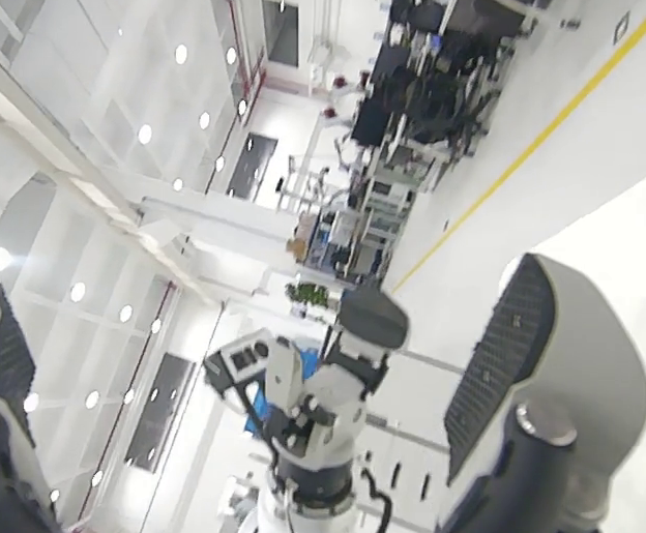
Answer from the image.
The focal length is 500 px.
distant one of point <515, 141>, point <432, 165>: Point <432, 165>
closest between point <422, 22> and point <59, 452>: Point <422, 22>
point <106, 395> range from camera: 21.6 ft
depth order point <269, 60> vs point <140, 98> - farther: Point <269, 60>
